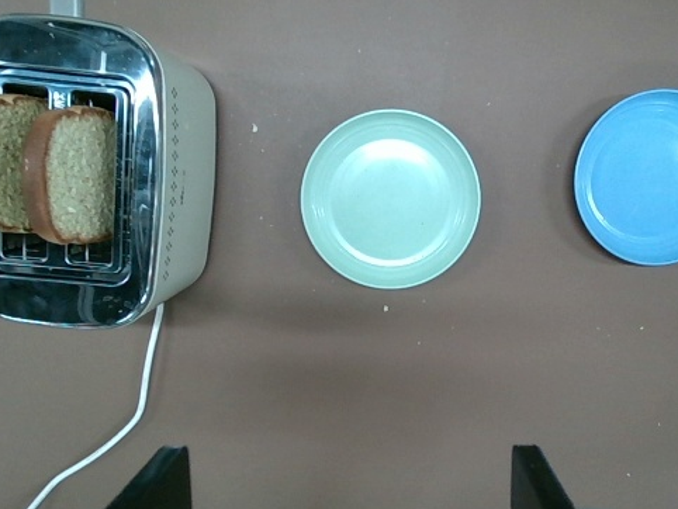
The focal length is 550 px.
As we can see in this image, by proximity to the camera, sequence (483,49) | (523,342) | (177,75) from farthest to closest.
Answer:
(523,342) > (483,49) > (177,75)

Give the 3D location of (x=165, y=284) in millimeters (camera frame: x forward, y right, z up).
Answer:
(508, -156, -27)

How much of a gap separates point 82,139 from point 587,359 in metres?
0.585

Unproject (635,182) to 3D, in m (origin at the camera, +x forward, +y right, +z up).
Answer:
(0.600, 0.343, 0.084)

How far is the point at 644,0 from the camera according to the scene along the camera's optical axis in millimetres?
581

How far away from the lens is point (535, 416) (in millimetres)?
658

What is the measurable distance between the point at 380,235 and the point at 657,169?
0.330 m

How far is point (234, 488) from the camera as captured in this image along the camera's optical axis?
27.17 inches

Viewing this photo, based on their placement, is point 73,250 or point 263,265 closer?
point 73,250

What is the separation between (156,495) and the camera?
134mm

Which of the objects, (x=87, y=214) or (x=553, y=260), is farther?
(x=553, y=260)

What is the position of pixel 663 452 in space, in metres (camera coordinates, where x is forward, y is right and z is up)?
(0.656, 0.412, -0.252)

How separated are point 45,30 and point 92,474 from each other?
20.42 inches

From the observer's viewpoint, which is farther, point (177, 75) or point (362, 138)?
point (362, 138)

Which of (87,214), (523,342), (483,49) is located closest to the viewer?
(87,214)

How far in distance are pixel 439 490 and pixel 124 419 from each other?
39.7 cm

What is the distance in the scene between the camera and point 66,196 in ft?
1.413

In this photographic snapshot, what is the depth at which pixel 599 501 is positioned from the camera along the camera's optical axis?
670 millimetres

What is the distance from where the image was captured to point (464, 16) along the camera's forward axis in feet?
1.951

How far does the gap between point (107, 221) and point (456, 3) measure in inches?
16.82

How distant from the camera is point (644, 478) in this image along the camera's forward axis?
0.663m

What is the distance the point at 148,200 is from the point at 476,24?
39.9 centimetres

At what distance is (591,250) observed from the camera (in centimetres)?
62.3
